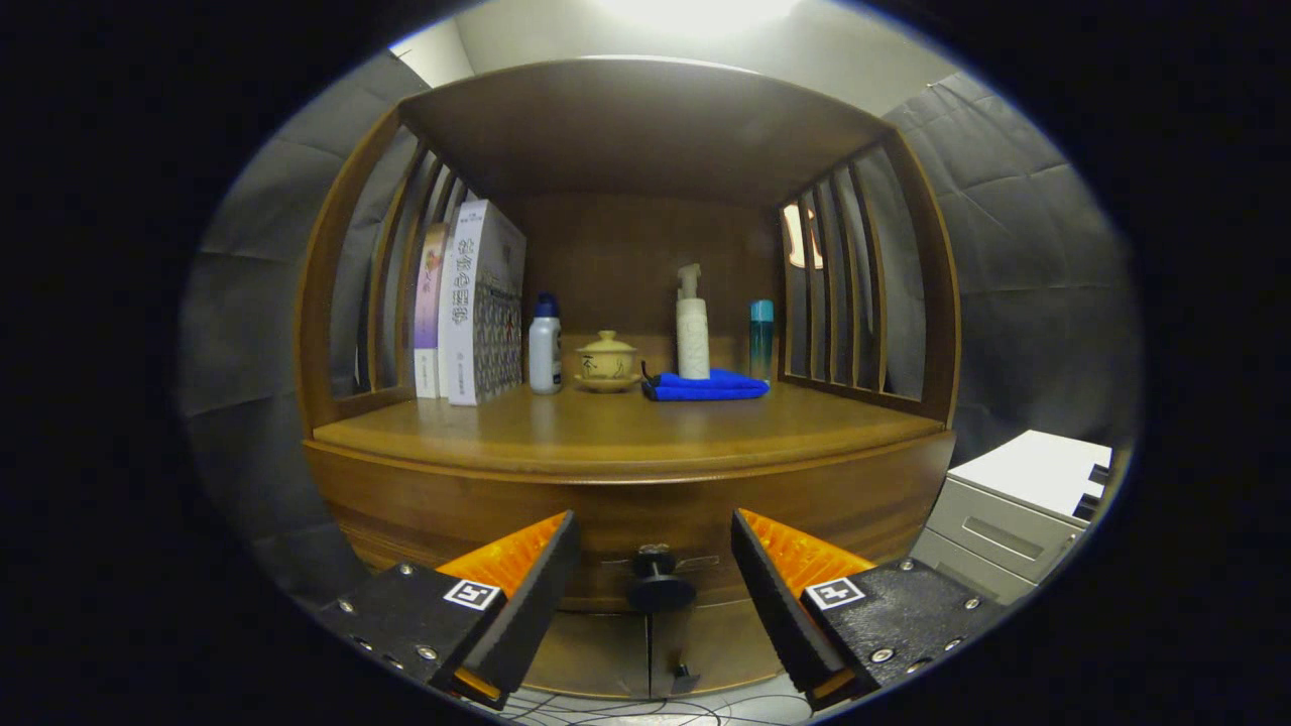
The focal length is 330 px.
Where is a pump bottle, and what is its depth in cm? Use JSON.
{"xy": [692, 329], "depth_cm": 44.5}
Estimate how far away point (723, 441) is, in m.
0.219
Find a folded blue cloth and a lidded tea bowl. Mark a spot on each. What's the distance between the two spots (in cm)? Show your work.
Folded blue cloth: at (707, 385), depth: about 37.3 cm
Lidded tea bowl: at (607, 362), depth: about 39.7 cm
Gap in the image plane: about 12.1 cm
Depth gap = 39.7 - 37.3 = 2.4 cm
Straight-line distance = sqrt(gap in the image plane^2 + depth gap^2) = sqrt(12.1^2 + 2.4^2) = 12.3 cm
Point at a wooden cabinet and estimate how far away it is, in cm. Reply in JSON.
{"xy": [625, 505], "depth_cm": 16.7}
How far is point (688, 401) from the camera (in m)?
0.363
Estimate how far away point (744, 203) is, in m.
0.499
